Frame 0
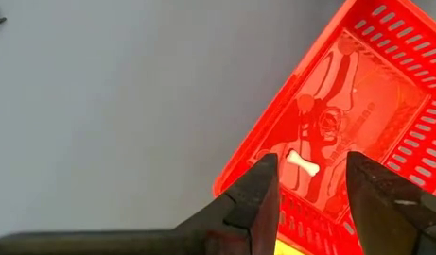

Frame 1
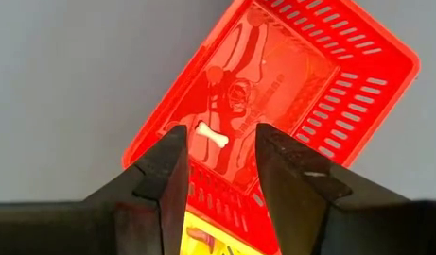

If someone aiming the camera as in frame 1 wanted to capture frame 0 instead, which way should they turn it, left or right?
left
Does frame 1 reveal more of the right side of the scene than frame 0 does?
yes
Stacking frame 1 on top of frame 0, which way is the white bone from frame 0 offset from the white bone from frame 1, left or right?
right
